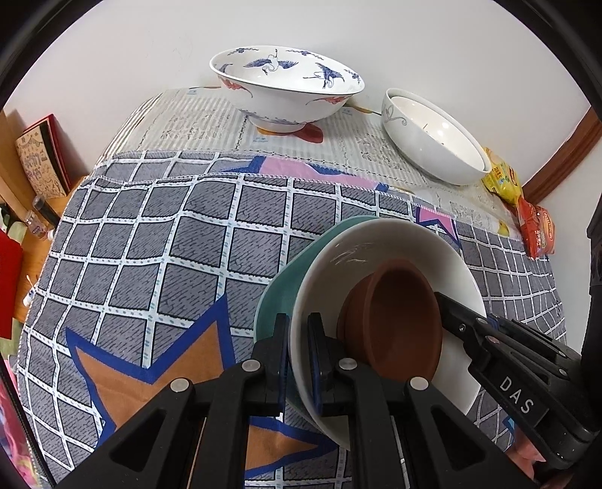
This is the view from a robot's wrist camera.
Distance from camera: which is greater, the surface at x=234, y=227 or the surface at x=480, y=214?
The surface at x=480, y=214.
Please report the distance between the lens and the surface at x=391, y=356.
~11.5 centimetres.
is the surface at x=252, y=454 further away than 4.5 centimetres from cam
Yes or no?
Yes.
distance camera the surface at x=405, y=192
~23.0 centimetres.
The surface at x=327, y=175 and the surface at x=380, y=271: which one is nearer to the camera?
The surface at x=380, y=271.
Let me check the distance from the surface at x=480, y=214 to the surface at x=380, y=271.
~30.3 centimetres.
